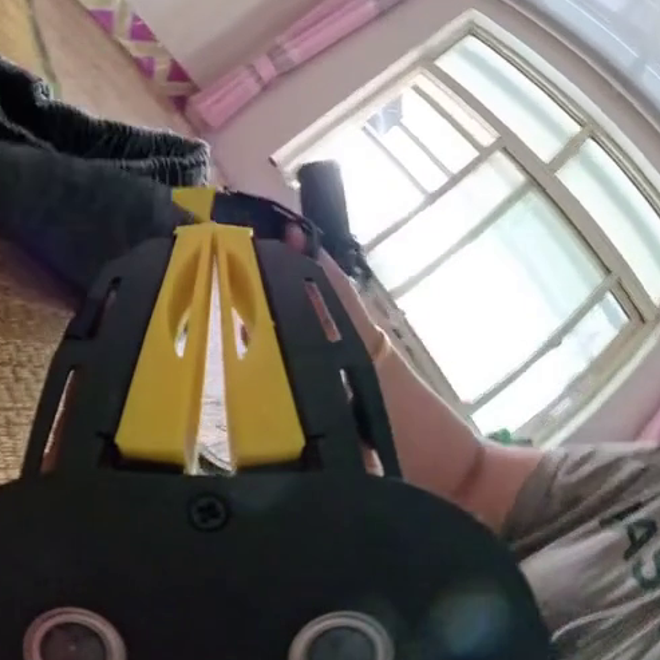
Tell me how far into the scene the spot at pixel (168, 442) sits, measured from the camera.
Close to 7 cm.
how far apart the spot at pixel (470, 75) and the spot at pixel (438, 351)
It's about 176 cm.
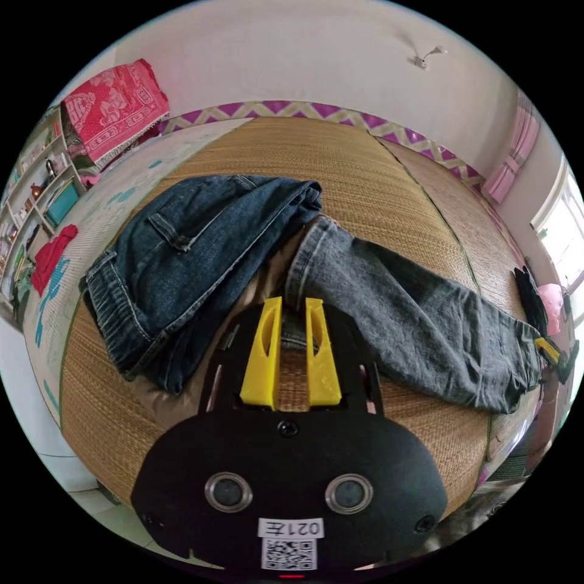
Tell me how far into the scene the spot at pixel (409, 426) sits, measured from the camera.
Close to 18 cm.
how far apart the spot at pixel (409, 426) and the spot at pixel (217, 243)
It's about 38 cm.
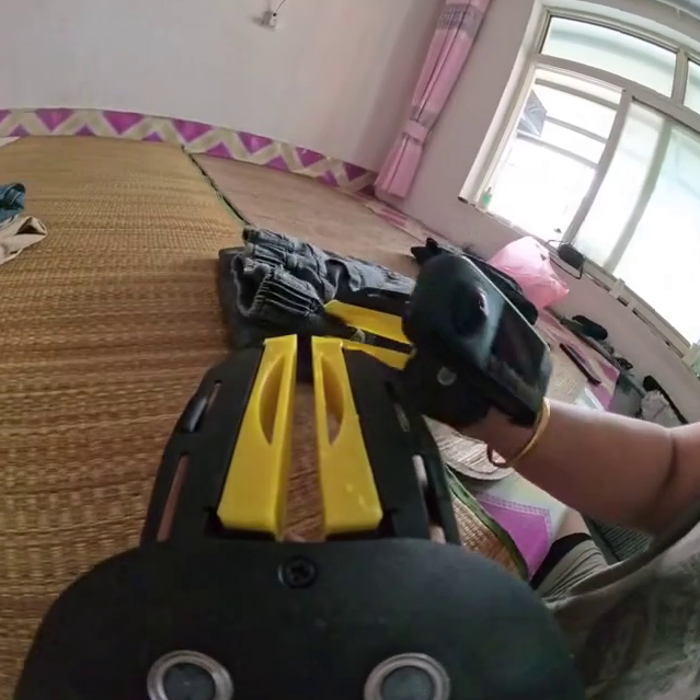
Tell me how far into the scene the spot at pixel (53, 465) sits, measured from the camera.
Close to 20 cm.
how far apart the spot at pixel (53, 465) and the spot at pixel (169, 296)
It's about 35 cm.
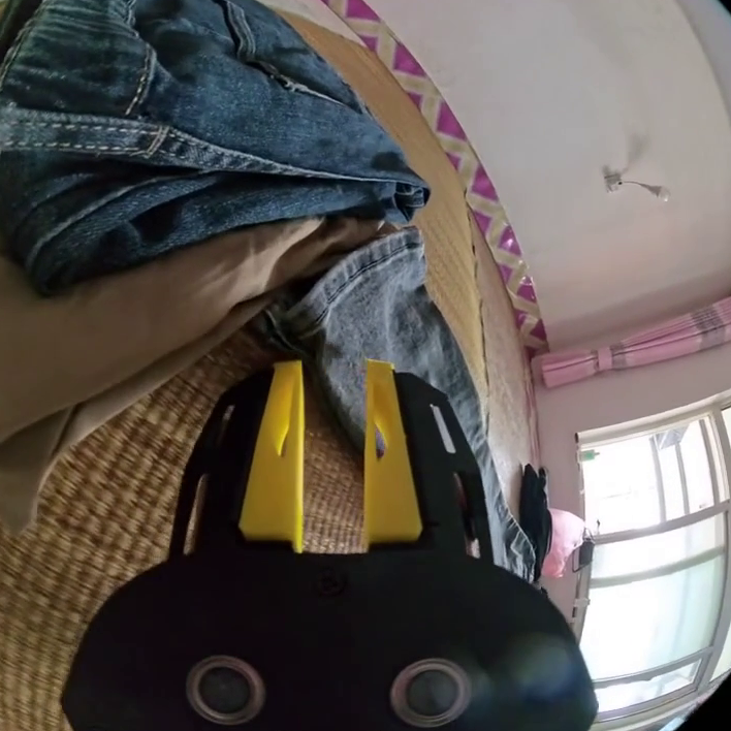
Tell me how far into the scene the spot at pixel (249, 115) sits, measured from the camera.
Close to 10 cm.
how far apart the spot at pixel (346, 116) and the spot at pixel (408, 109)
It's about 126 cm.
